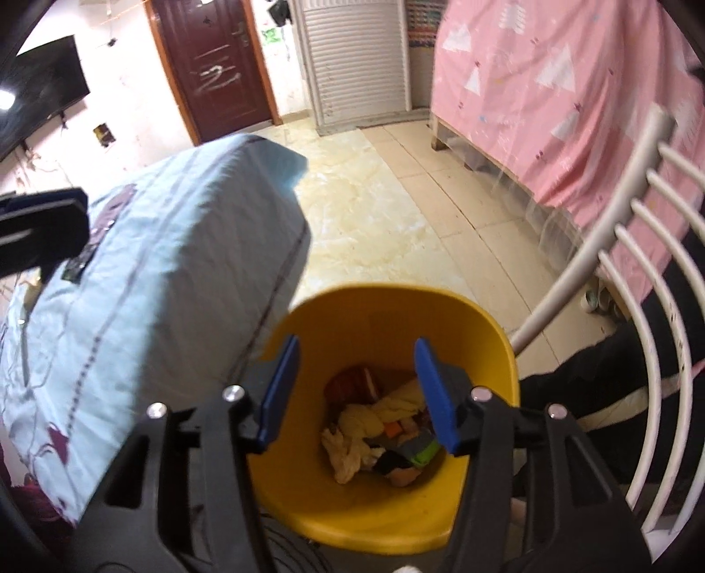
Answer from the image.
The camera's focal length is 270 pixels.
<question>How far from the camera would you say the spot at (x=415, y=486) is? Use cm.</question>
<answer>26.6 cm</answer>
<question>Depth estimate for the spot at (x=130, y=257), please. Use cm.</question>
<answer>14.9 cm</answer>
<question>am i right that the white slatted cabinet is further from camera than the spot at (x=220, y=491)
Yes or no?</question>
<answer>yes</answer>
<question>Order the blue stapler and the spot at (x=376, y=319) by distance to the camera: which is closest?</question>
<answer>not visible</answer>
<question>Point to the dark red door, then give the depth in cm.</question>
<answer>(x=211, y=65), 158.2 cm</answer>
